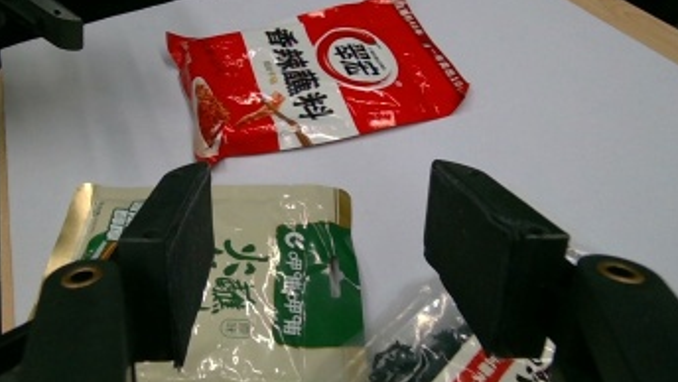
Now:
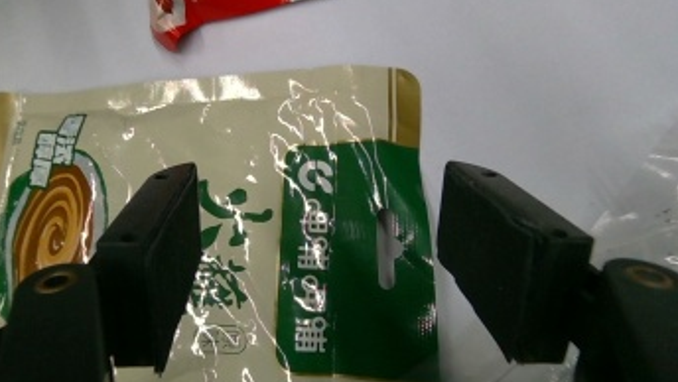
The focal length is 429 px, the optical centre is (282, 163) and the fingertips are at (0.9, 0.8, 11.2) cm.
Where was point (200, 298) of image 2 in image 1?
[225, 303]
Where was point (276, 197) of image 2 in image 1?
[272, 250]
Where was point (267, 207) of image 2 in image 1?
[266, 254]
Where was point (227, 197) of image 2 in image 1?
[243, 248]
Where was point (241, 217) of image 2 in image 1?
[251, 259]
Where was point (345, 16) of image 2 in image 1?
[309, 161]
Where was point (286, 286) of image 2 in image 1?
[278, 298]
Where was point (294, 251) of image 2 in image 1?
[282, 278]
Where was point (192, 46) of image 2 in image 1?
[219, 168]
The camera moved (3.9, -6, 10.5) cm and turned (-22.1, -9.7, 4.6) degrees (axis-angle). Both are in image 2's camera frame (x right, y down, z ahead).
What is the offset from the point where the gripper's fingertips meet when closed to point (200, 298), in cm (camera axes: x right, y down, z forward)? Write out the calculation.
Same point in image 1: (225, 303)
Lens distortion: small
With the camera's turn undone = (225, 303) rotated by (22.1, 9.7, -4.6) degrees = (304, 133)
Shift in y = 133 − 298 = -165 px
Pixels from centre = 133 − 163 = -30 px
Depth = (focal length × move down − pixels from centre × move ahead) ÷ shift = (429 × (-6) − (-30) × 10.5) ÷ (-165) = (-2574 − (-315)) ÷ (-165) = -2259 ÷ (-165) = 13.7 cm
Right of the camera = (x − centre x) × depth ÷ focal length = (200 − 282) × 13.7 ÷ 429 = -2.6 cm
Down from the camera = (y − centre y) × depth ÷ focal length = (298 − 163) × 13.7 ÷ 429 = 4.3 cm
Offset = (right, down, depth) − fingertips = (-2.6, 4.3, 13.7) − (0.9, 0.8, 11.2) = (-3.5, 3.5, 2.5) cm
Would the fingertips close on that exact spot? no
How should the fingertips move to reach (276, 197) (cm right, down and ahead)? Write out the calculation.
Same point in image 1: (272, 250)
Lens distortion: small
With the camera's turn undone = (272, 250) rotated by (22.1, 9.7, -4.6) degrees = (346, 80)
Shift in y = 80 − 197 = -117 px
Pixels from centre = 80 − 163 = -83 px
Depth = (focal length × move down − pixels from centre × move ahead) ÷ shift = (429 × (-6) − (-83) × 10.5) ÷ (-117) = (-2574 − (-871.5)) ÷ (-117) = -1702.5 ÷ (-117) = 14.6 cm
Right of the camera = (x − centre x) × depth ÷ focal length = (276 − 282) × 14.6 ÷ 429 = -0.2 cm
Down from the camera = (y − centre y) × depth ÷ focal length = (197 − 163) × 14.6 ÷ 429 = 1.2 cm
Offset = (right, down, depth) − fingertips = (-0.2, 1.2, 14.6) − (0.9, 0.8, 11.2) = (-1.1, 0.4, 3.4) cm
Would the fingertips close on that exact spot? no
